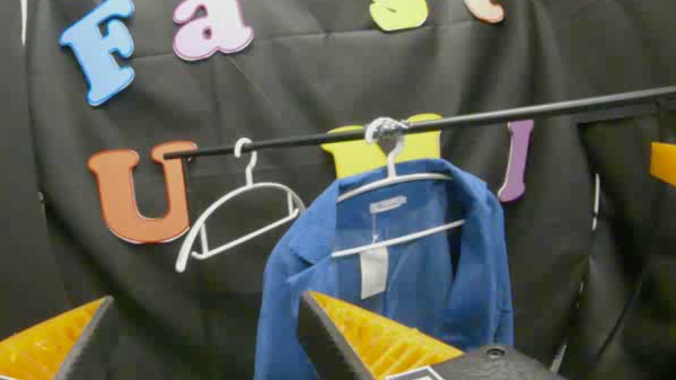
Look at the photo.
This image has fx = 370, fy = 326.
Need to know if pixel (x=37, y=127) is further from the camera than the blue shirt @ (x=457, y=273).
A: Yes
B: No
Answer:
A
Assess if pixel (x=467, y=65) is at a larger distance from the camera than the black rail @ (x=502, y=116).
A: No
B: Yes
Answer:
B
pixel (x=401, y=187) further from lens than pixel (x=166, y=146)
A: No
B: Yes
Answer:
A
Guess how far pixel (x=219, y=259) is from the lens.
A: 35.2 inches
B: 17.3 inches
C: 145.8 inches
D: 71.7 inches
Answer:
A
